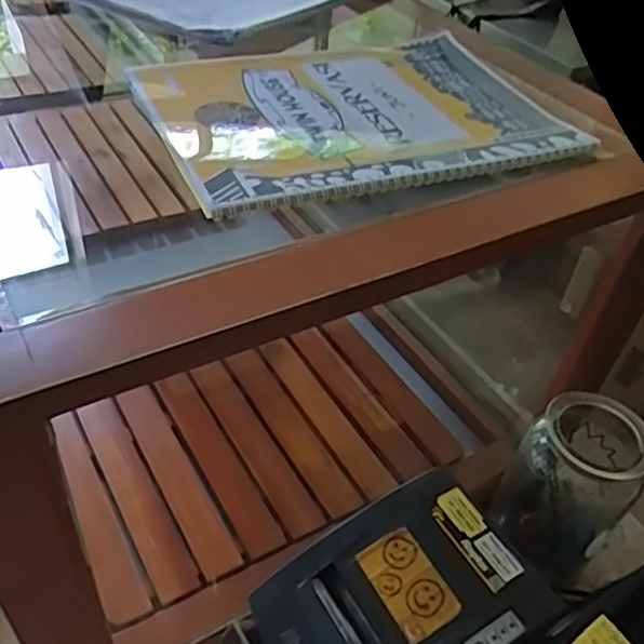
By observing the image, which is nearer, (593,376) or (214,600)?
(214,600)

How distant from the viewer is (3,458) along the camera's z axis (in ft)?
1.022

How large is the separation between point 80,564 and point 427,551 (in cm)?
25.6

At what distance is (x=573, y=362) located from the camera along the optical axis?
24.47 inches

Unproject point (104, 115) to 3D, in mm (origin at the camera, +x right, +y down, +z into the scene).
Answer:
(-423, -402, 1284)

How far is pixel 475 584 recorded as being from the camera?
49.6 cm

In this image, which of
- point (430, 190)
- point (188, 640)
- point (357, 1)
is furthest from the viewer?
point (357, 1)

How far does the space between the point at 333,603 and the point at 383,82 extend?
0.417 metres

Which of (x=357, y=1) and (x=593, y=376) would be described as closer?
(x=593, y=376)

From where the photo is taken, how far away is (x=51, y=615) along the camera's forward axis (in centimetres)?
43.9

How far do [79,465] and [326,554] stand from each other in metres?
0.268

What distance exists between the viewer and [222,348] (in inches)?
12.66

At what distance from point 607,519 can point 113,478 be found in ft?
1.523

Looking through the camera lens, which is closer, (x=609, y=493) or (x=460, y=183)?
(x=460, y=183)

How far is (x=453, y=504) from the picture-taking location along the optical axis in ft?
1.776

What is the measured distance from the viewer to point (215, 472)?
66.3 cm

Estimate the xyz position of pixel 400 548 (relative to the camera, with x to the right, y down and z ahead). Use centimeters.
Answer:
(6.1, 17.6, 51.5)

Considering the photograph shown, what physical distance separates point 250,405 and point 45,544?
290 millimetres

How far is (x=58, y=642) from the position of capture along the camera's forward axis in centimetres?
46.7

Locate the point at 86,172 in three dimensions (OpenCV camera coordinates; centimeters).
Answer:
(-41.8, -26.6, 117.6)

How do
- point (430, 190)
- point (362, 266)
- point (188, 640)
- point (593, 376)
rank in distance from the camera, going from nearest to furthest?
1. point (362, 266)
2. point (430, 190)
3. point (188, 640)
4. point (593, 376)

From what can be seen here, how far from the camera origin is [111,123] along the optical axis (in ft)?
4.116

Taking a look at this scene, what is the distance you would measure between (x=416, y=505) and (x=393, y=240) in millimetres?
260
